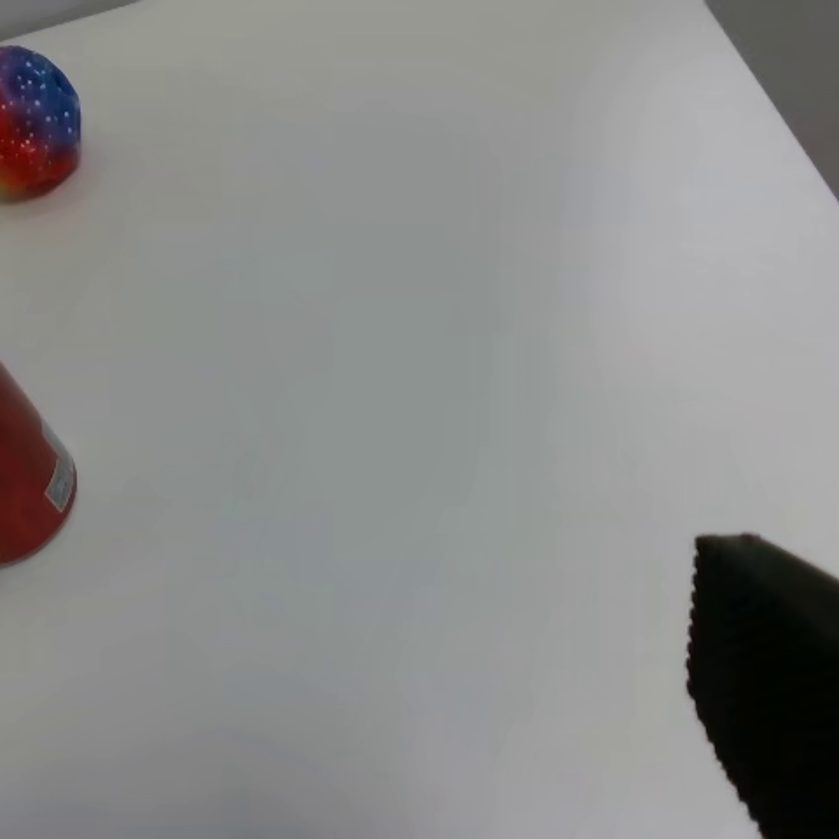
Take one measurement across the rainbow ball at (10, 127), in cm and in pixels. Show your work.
Actual size ~ 6.8 cm
Endpoints: (10, 46), (10, 193)
Size in the image = 193 - 46 = 147 px
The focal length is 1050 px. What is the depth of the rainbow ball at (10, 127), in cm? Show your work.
Depth = focal length * actual size / size in the image = 1050 * 6.8 / 147 = 48.6 cm
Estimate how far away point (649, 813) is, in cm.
31.1
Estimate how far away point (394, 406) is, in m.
0.421
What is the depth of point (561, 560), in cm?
36.6
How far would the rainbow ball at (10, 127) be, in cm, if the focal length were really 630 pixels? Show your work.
Depth = focal length * actual size / size in the image = 630 * 6.8 / 147 = 29.1 cm
